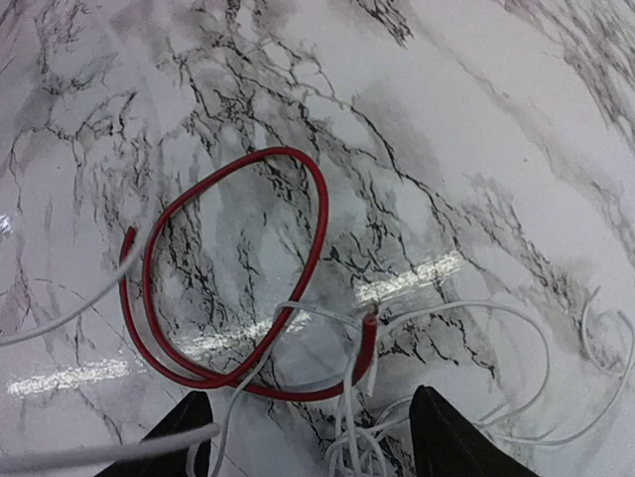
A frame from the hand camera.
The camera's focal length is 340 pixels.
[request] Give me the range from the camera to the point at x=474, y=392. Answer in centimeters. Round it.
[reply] I'd say 11 centimeters.
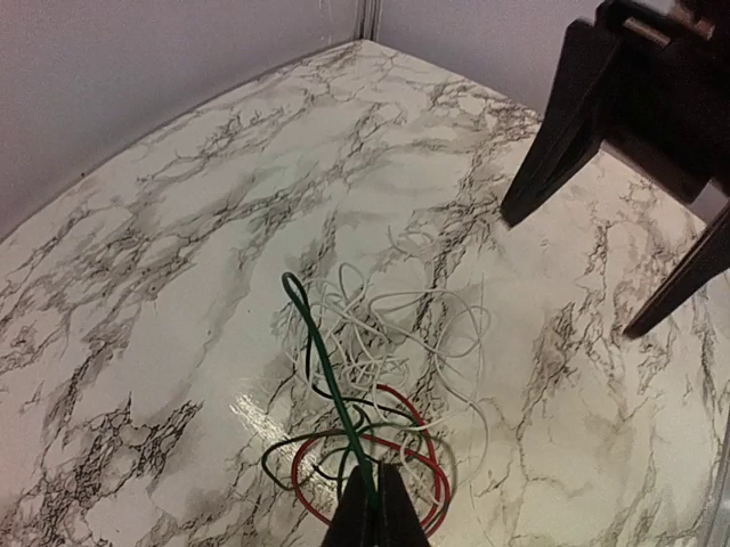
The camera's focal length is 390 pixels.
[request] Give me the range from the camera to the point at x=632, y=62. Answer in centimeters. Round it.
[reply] I'd say 10 centimeters.
